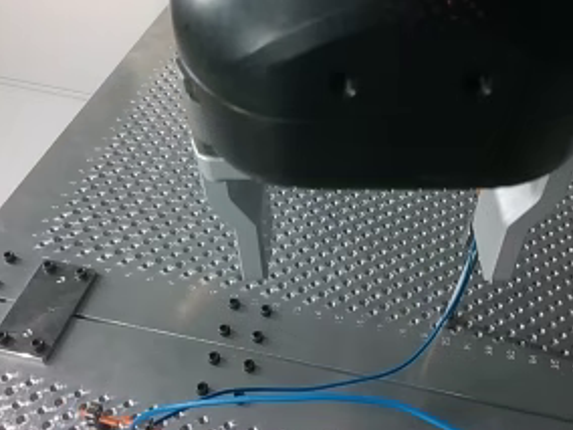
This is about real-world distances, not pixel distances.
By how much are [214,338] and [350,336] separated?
12.0 centimetres

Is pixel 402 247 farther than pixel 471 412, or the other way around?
pixel 402 247

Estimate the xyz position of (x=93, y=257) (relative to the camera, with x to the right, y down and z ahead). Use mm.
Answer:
(-182, 41, 596)

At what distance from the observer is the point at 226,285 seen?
0.581 metres

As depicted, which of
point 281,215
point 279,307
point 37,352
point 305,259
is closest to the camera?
point 37,352

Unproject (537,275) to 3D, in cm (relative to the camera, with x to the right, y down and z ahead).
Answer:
(25.9, 6.2, 61.7)

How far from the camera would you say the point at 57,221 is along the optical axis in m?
0.627

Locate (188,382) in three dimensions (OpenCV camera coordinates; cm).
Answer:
(-8.0, 13.7, 50.5)

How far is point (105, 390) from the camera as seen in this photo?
49.6 centimetres

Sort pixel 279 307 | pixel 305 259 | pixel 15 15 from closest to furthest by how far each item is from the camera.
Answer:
pixel 279 307
pixel 305 259
pixel 15 15

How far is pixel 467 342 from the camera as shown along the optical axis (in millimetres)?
551

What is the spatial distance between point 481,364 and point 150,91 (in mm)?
526

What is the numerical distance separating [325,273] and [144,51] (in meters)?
0.457

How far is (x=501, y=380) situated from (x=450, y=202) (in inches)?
9.08

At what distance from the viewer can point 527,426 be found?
0.492 metres

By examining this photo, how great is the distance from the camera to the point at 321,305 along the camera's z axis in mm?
571

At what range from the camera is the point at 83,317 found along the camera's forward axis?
545 millimetres

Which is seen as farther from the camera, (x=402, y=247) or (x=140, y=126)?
(x=140, y=126)

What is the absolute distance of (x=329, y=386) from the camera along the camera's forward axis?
1.670 feet

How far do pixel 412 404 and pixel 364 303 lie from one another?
0.359ft

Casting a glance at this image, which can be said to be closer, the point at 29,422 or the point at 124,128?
the point at 29,422

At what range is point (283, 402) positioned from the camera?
496 millimetres

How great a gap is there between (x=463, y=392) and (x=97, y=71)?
163.2cm
